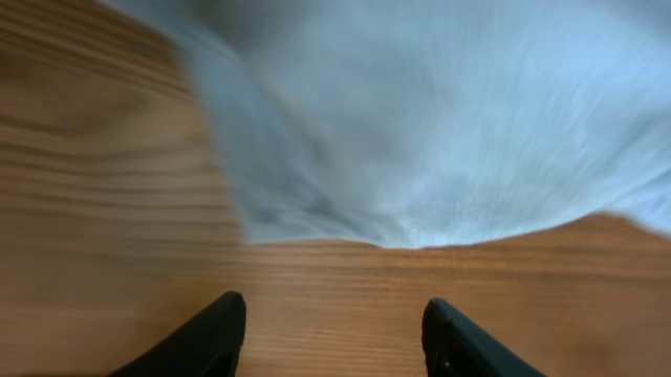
how far sideways is the fabric located at <430, 122> from the tool tip
[cm] Roughly 3.7 centimeters right for the fabric located at <430, 122>.
How big a vertical shift, in the gripper's own frame, aims the gripper at the fabric located at <430, 122>, in cm? It's 3.8 centimeters up.
